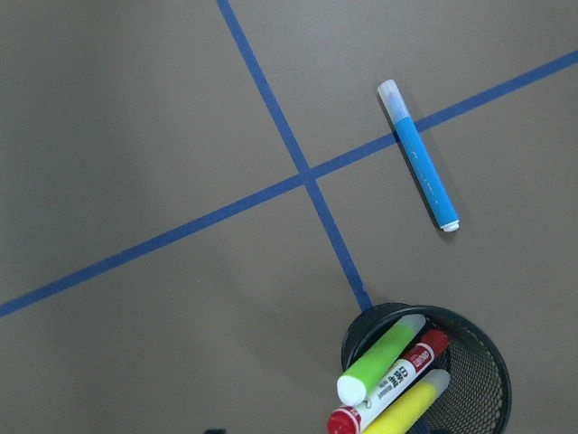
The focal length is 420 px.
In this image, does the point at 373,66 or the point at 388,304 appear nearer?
the point at 388,304

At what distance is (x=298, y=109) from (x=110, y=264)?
0.647ft

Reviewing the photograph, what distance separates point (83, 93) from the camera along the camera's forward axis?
1.170 feet

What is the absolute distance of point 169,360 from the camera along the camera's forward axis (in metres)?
0.322

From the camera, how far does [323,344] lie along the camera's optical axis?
31.8cm

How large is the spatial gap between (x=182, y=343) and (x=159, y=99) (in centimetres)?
20.1

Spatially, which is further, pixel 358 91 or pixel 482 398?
pixel 358 91

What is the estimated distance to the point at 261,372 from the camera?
317 mm

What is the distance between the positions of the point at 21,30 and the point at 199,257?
0.855 feet

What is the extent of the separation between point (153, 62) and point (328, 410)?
0.316 metres

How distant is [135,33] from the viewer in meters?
0.362

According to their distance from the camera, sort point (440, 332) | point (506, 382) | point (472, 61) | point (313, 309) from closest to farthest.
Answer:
1. point (506, 382)
2. point (440, 332)
3. point (313, 309)
4. point (472, 61)

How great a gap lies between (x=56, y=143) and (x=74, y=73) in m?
0.063

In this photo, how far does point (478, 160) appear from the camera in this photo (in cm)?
33.2

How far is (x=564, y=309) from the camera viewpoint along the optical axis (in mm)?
314

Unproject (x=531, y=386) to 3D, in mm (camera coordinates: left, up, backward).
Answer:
(-179, -127, -308)

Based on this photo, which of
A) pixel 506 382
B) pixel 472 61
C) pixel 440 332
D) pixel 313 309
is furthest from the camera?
pixel 472 61

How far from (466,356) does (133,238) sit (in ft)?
0.869

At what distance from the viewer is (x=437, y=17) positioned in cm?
35.0

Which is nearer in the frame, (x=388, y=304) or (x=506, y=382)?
(x=506, y=382)

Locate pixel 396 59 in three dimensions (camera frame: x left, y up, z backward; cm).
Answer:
(-9.0, 13.0, -34.7)

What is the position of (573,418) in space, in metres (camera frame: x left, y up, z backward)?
(-0.209, -0.149, -0.303)

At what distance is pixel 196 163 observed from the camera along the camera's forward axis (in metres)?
0.343
